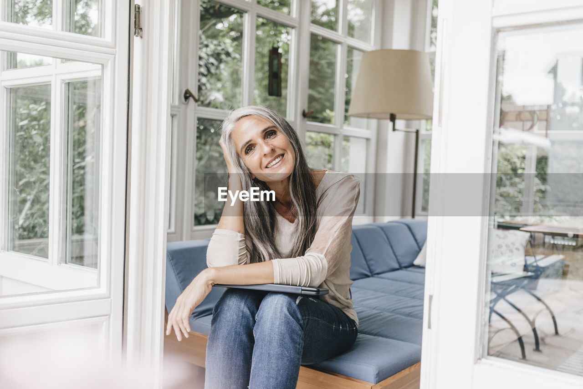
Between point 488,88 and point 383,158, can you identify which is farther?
point 383,158

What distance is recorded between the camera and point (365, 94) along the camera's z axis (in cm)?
366

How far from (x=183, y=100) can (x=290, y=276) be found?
5.78ft

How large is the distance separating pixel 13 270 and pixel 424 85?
294cm

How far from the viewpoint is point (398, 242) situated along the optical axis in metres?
3.74

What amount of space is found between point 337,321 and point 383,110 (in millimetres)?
2186

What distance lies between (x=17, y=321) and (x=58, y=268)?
190 millimetres

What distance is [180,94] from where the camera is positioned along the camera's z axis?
118 inches

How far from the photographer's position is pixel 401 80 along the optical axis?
3.57 meters

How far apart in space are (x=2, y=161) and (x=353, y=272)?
2.14m

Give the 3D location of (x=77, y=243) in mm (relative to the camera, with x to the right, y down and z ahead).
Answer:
(-687, 156, 1638)

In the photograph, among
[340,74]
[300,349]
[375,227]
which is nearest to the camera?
[300,349]

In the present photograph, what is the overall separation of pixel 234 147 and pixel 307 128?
7.13ft

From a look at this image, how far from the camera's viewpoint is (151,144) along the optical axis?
167cm

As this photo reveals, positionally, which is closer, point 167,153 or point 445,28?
point 445,28

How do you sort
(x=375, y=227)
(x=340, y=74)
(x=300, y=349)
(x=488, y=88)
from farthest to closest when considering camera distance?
(x=340, y=74) → (x=375, y=227) → (x=300, y=349) → (x=488, y=88)

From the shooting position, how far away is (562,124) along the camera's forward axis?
0.94 m

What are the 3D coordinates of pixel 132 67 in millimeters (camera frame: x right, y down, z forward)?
(-513, -409, 1643)

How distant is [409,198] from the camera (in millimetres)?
4977

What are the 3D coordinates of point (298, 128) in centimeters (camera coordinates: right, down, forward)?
(5, -50, 385)

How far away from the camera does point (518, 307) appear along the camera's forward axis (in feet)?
3.30

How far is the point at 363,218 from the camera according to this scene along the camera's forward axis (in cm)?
480

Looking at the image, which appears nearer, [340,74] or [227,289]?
[227,289]
